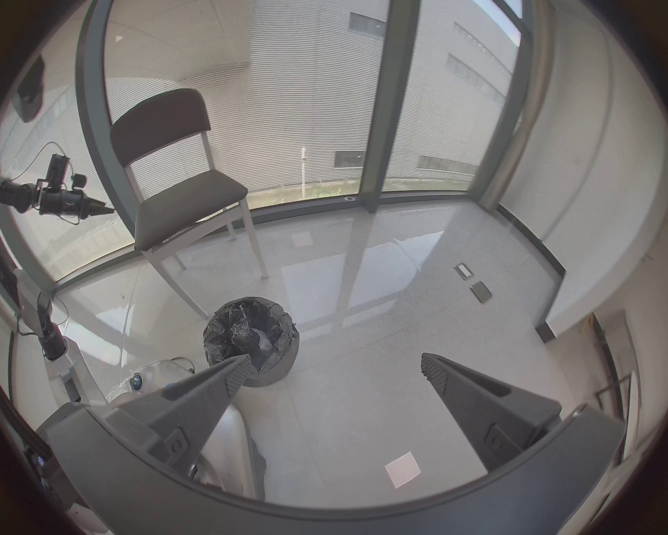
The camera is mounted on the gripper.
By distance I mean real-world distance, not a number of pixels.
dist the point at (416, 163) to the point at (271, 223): 47.3 in
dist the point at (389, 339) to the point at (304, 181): 39.8 in
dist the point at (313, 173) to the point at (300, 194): 6.3 in
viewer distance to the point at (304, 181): 42.2 in
